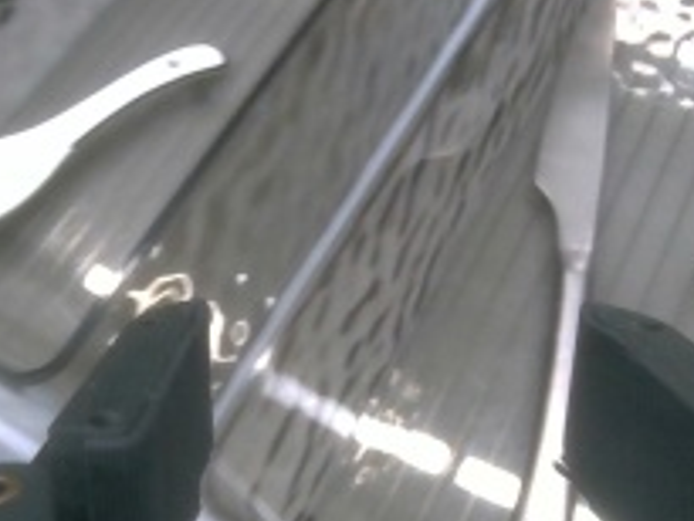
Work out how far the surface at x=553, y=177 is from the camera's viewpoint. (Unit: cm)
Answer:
24.2 centimeters
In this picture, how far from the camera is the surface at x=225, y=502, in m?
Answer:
0.126 meters
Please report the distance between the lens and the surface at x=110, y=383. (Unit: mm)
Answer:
78 millimeters
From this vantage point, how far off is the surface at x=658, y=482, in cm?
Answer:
7.8 centimeters
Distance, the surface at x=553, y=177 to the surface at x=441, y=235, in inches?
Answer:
1.9 inches
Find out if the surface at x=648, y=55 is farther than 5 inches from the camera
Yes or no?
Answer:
Yes
